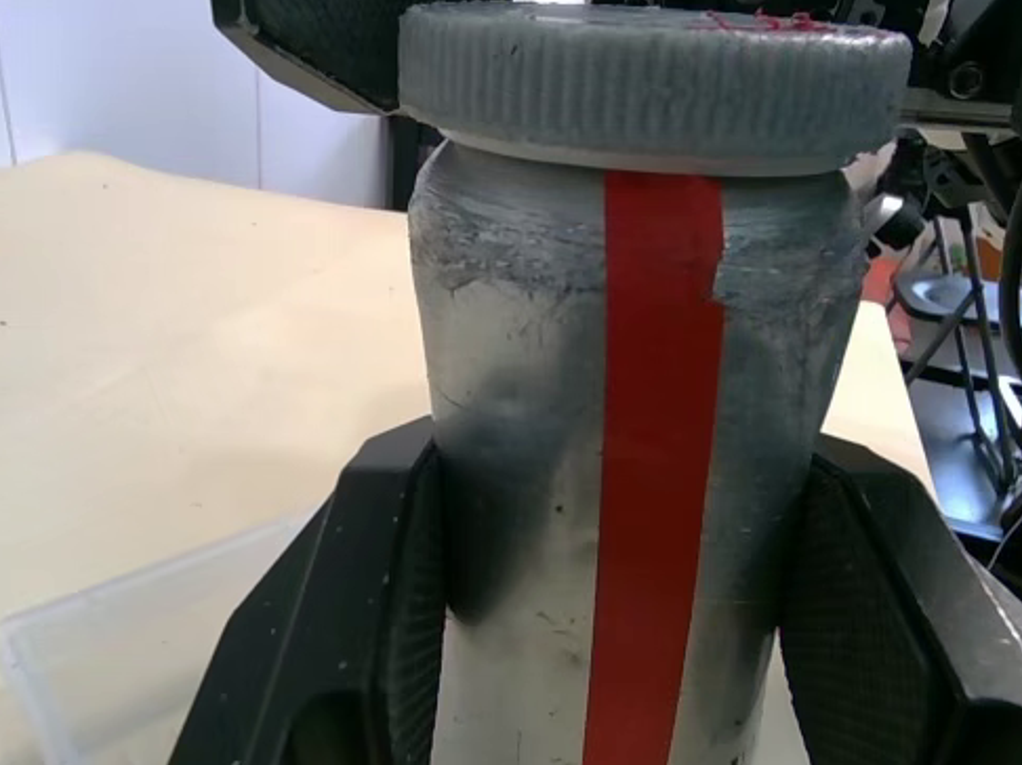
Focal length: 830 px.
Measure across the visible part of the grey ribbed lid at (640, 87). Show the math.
Real size ≈ 4.1 cm
Endpoints: (399, 70), (899, 106)
Size in the image = sqrt((899 - 399)^2 + (106 - 70)^2) = 501 px
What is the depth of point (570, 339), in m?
0.067
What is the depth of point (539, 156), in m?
0.065
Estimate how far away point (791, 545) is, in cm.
8.3
